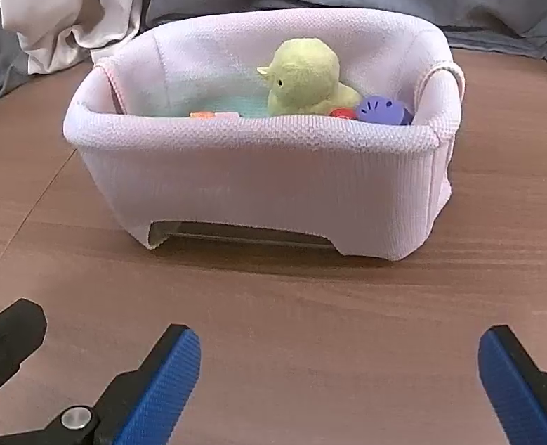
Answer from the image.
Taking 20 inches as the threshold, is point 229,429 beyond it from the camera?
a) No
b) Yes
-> a)
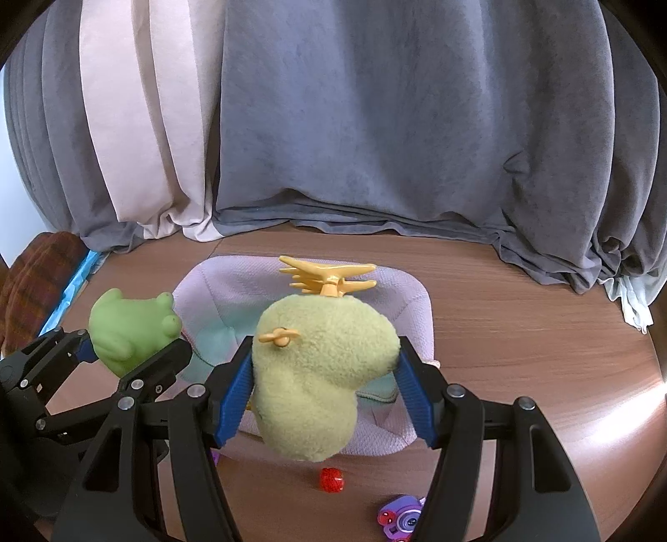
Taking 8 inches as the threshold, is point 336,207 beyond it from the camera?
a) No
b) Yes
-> b)
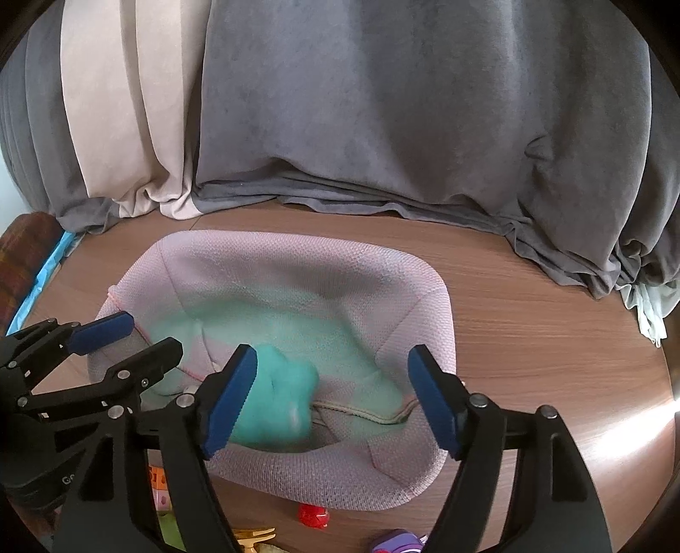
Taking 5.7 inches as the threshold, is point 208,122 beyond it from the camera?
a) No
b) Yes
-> b)
